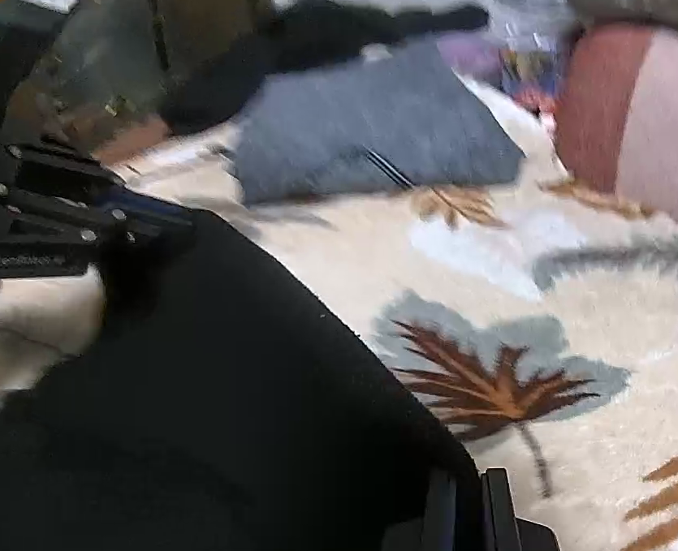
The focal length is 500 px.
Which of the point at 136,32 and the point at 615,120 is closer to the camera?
the point at 615,120

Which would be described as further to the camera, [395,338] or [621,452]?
[395,338]

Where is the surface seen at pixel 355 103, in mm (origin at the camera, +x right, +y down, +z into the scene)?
(9, -169, 475)

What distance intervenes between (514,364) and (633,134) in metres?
0.285

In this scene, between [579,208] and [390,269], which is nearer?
[390,269]

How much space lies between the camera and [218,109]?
0.627m

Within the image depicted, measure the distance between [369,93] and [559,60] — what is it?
0.657 ft

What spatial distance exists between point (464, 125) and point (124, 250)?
12.13 inches

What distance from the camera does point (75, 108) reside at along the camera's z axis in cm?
94.4

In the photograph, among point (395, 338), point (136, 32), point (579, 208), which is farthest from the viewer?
point (136, 32)

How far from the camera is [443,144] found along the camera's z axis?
41.6 centimetres

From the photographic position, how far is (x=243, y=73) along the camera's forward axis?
0.646 m

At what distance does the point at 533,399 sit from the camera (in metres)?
0.242

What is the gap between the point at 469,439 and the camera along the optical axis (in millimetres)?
230

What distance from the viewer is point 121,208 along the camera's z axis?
231 millimetres

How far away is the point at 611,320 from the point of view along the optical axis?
27.7cm

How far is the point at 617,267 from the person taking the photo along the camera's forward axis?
319 mm

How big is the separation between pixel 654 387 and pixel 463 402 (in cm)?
11.0

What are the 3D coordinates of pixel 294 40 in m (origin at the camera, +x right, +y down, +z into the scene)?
(-0.079, -0.334, 0.660)

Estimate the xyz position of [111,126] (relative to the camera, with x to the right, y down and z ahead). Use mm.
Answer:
(-520, -341, 1009)

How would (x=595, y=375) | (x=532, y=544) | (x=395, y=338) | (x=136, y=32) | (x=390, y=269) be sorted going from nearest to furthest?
1. (x=532, y=544)
2. (x=595, y=375)
3. (x=395, y=338)
4. (x=390, y=269)
5. (x=136, y=32)

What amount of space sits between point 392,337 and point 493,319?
0.063 m

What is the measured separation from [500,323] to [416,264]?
8.1 cm
